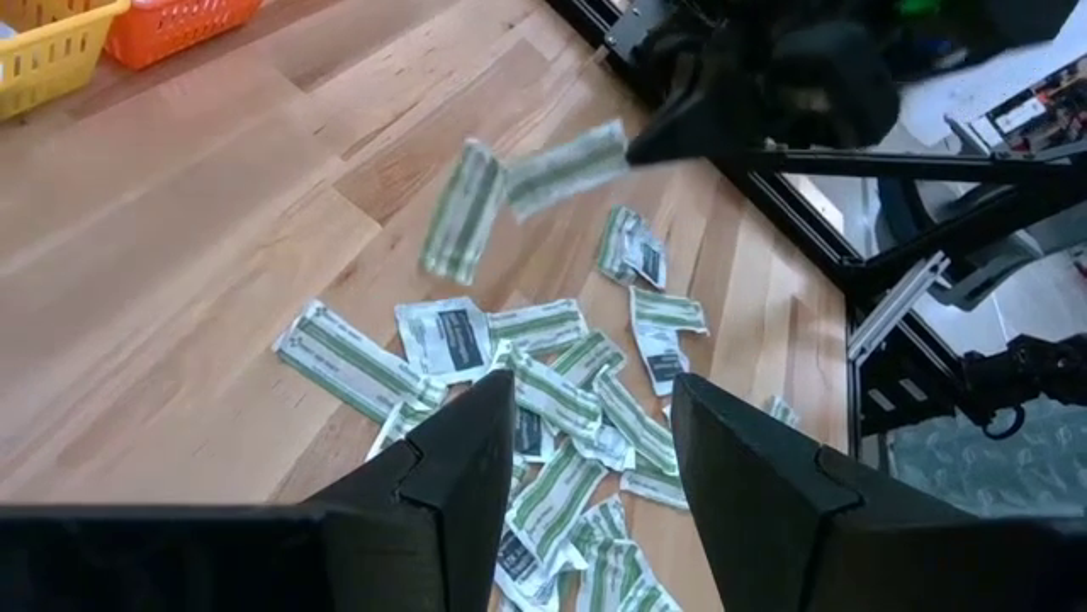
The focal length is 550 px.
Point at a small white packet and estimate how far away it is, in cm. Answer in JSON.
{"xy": [444, 325], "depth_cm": 32.6}
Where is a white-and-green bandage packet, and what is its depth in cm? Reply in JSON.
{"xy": [323, 347], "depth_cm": 28.2}
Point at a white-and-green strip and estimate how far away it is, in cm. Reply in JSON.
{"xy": [647, 434], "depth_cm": 38.0}
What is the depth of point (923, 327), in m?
0.728
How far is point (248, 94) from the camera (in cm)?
32.2
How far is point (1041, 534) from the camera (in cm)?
3.6
